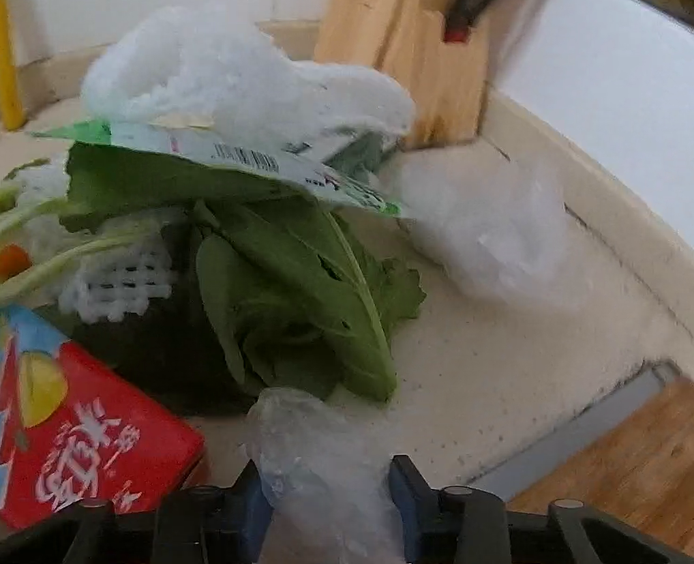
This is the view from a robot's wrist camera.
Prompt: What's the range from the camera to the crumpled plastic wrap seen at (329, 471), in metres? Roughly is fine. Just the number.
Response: 0.11

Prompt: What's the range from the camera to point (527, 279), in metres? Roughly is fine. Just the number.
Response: 0.24

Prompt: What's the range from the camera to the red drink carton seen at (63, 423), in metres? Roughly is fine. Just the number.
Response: 0.14

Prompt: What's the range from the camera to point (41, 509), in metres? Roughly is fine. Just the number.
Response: 0.12

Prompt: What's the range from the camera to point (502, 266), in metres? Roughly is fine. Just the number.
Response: 0.24

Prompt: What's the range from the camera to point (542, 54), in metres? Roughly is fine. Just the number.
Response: 0.35

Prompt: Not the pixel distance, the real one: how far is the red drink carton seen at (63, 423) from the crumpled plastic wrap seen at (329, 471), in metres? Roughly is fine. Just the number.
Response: 0.09

